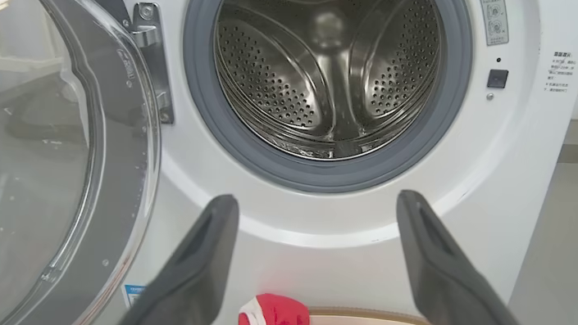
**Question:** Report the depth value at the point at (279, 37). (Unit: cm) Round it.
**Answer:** ~80 centimetres

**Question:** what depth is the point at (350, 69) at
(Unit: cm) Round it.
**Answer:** ~81 centimetres

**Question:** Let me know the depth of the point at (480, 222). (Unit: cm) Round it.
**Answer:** ~51 centimetres

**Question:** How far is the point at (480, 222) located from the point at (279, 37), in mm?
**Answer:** ~520 millimetres

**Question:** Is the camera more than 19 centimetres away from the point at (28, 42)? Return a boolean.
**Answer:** True

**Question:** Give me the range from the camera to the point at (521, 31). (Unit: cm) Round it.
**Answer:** ~42 centimetres

